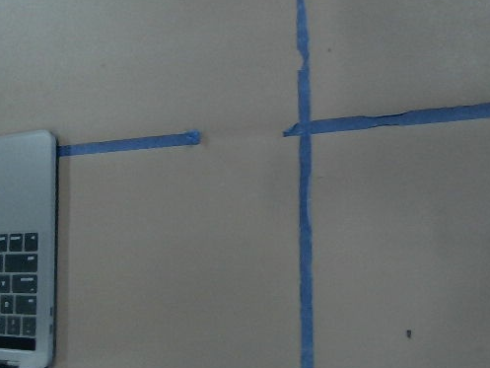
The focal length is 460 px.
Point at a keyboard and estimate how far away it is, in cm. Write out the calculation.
Location: (14, 251)
Edge pixels: (13, 233), (13, 347)
Span in pixels = 347 - 233 = 114 px
Physical span ≈ 10.2 cm
Depth = focal length · physical span / span in pixels = 460 · 10.2 / 114 = 41.2 cm
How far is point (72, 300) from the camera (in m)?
0.399
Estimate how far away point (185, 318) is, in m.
0.359
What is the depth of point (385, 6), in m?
0.329
